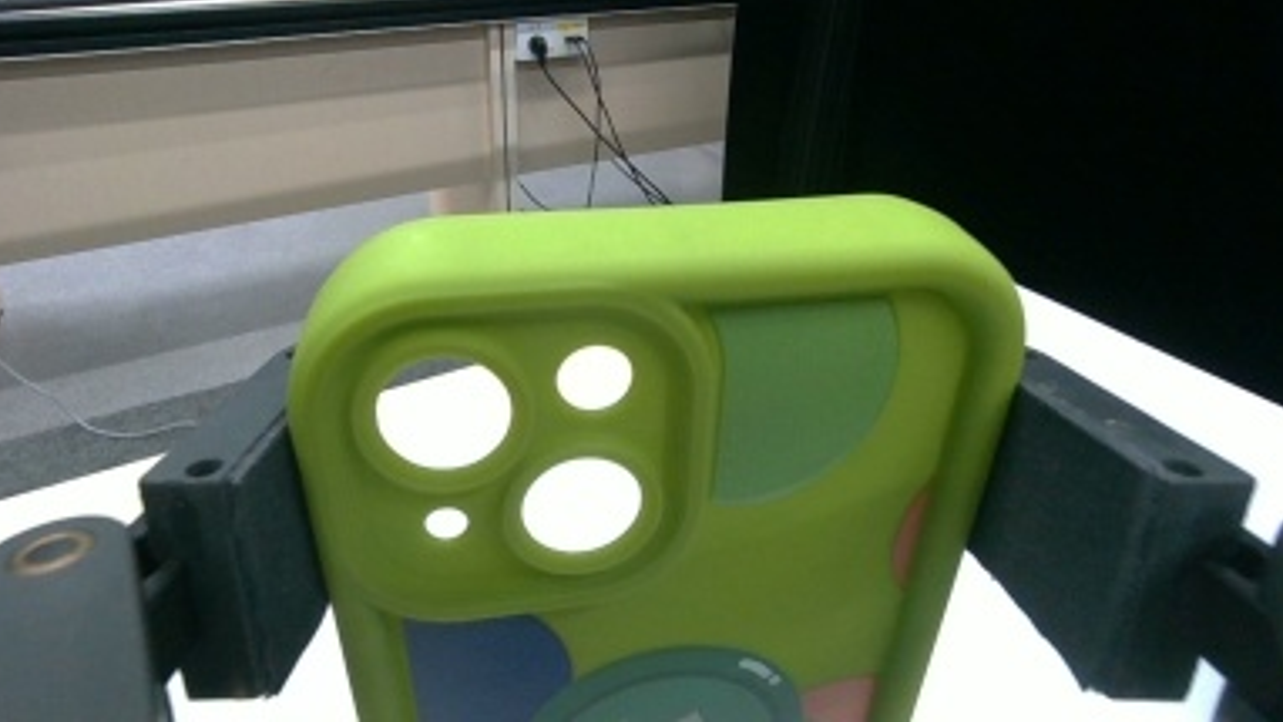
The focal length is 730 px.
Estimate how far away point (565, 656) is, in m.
0.09
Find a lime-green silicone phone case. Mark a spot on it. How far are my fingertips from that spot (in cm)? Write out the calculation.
Where the fingertips would meet: pixel (651, 368), depth: about 11.4 cm
Lime-green silicone phone case: pixel (770, 444), depth: about 7.9 cm
Ahead = object depth - fingertip depth = 7.9 - 11.4 = -3.5 cm
Right of the fingertips: about 1.0 cm
Down from the fingertips: about 0.6 cm
Distance = sqrt(ahead^2 + right^2 + down^2) = sqrt((-3.5)^2 + 1.0^2 + 0.6^2) = 3.7 cm
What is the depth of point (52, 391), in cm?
154.2
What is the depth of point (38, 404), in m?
1.50
